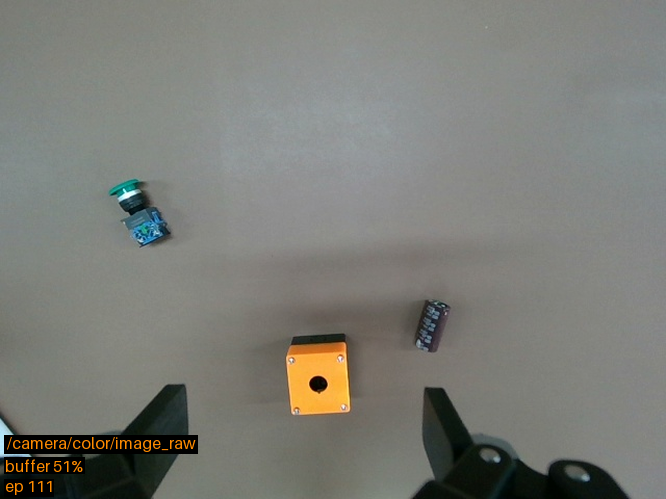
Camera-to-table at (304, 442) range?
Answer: around 57.3 centimetres
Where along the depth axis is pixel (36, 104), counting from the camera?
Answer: around 49.8 centimetres
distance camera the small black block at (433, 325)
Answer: around 51.5 centimetres
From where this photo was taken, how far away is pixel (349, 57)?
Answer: around 48.5 centimetres
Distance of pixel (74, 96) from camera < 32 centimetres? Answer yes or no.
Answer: no
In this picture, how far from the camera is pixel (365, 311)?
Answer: around 53.9 centimetres
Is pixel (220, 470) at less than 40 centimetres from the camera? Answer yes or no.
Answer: no
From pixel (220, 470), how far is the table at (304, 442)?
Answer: around 13.2 centimetres
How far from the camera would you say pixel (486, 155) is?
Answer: around 50.3 centimetres
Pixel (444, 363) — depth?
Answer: around 55.0 centimetres
